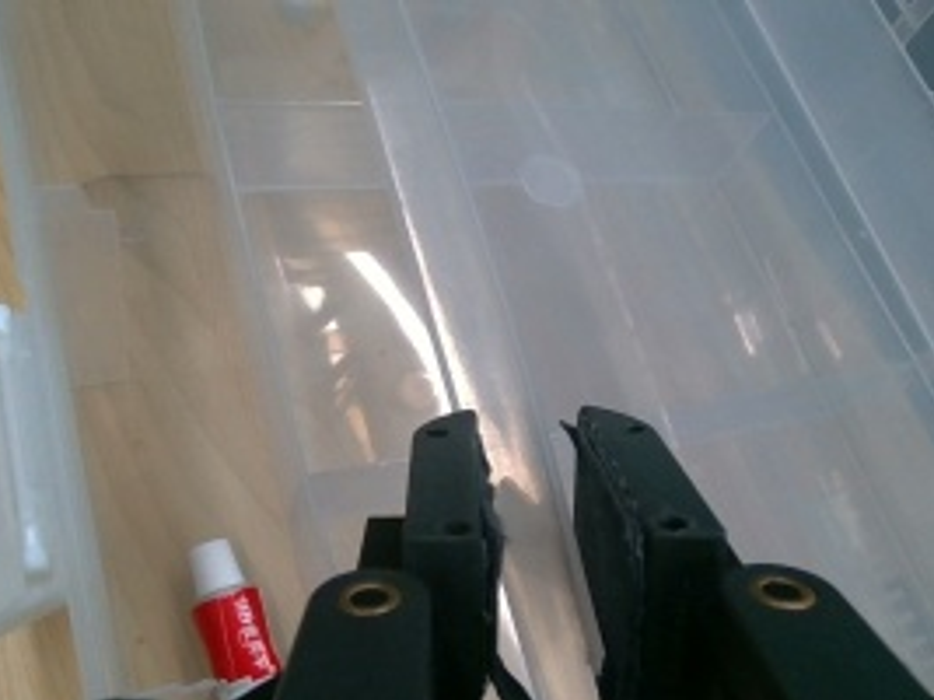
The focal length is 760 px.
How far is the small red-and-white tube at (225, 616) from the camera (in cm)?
22.7
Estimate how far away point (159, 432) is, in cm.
26.8
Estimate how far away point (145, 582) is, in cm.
24.6
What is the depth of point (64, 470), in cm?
15.5
